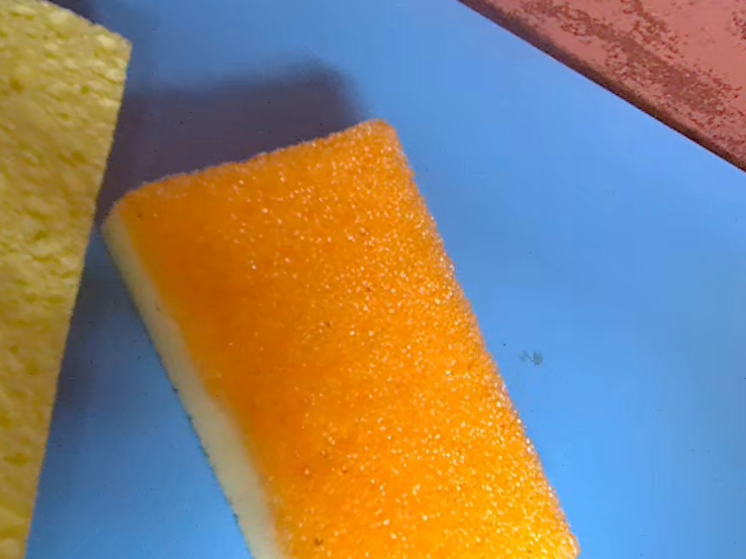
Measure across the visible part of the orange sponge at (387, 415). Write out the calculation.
Actual span ≈ 6.9 cm
Edges: (225, 491), (494, 366)
Apparent span = sqrt((494 - 225)^2 + (491 - 366)^2) = 297 px
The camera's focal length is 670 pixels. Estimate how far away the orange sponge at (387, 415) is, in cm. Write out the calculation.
Distance from the camera = focal length * actual span / apparent span = 670 * 6.9 / 297 = 15.6 cm
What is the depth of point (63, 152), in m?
0.124
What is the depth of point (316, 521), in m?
0.133
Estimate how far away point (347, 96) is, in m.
0.184
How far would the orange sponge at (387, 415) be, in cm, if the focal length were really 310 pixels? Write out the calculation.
Distance from the camera = focal length * actual span / apparent span = 310 * 6.9 / 297 = 7.2 cm
